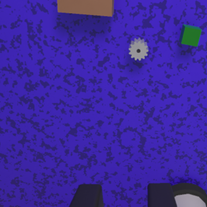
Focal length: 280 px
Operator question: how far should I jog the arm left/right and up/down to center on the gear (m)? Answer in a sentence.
The sideways and vertical offset from the gripper's axis to the gear is 0.001 metres to the right and 0.002 metres up.
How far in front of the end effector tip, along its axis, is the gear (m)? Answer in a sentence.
Measured along the approach axis, the fingertips are short of the gear by 0.278 metres.
